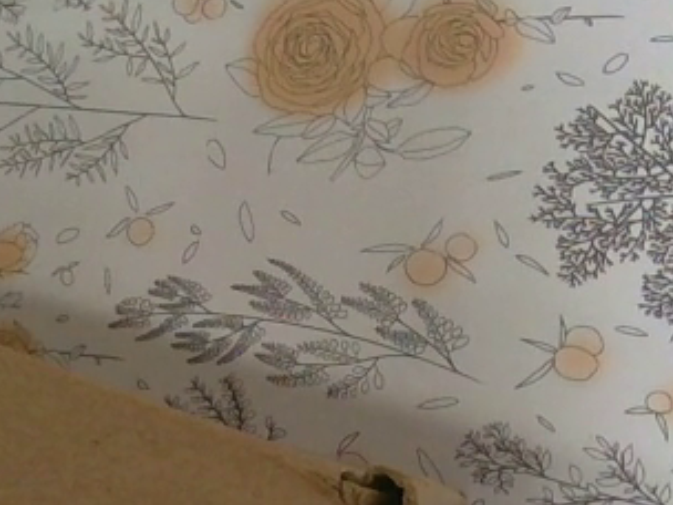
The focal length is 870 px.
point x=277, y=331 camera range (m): 0.254
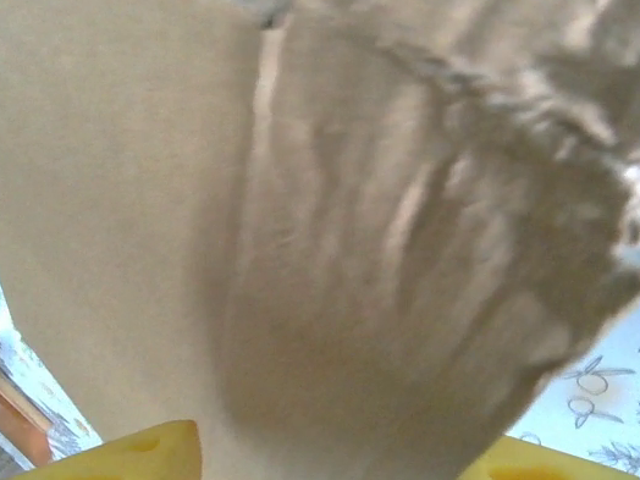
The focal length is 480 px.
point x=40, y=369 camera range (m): 0.376
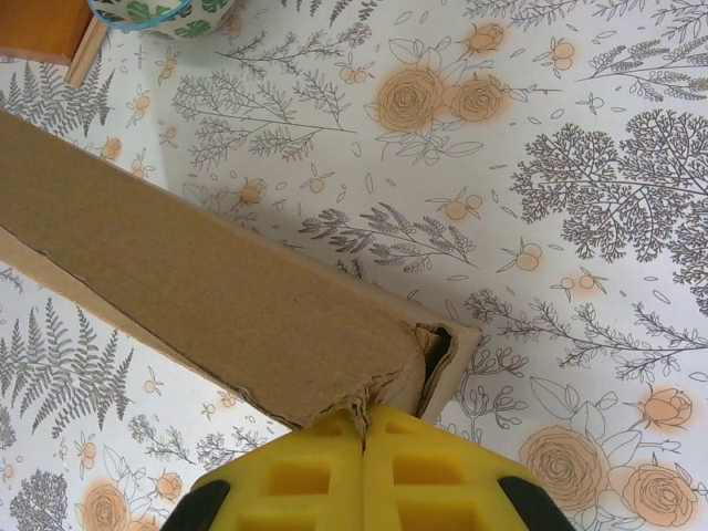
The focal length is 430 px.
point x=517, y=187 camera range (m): 0.237
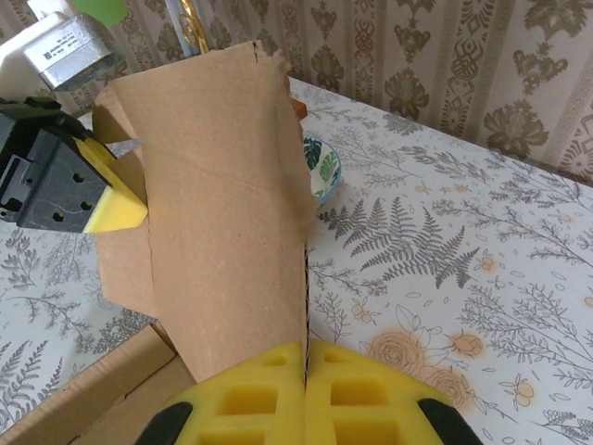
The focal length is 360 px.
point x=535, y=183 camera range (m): 0.375
